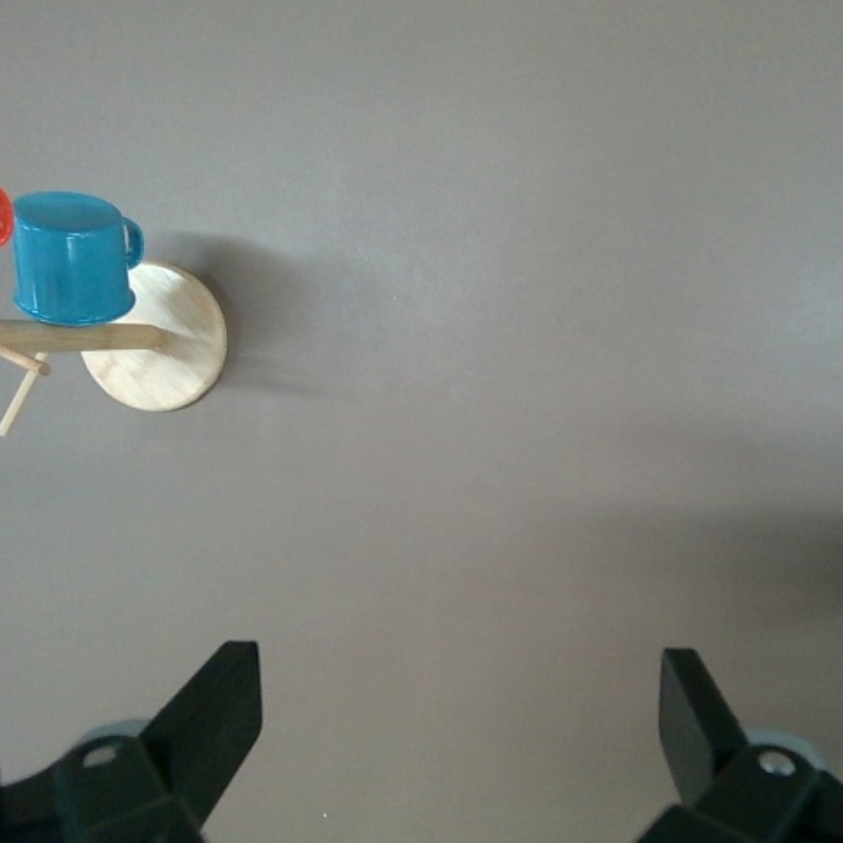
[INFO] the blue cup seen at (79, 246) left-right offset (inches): 11 to the left
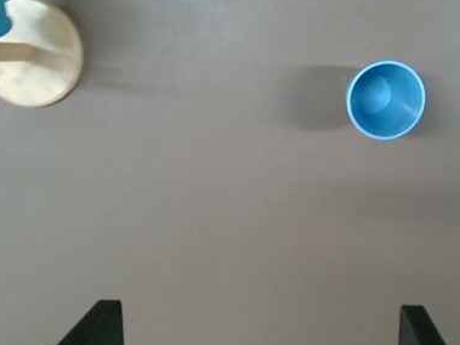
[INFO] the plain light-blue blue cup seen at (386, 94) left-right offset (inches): 5 to the right
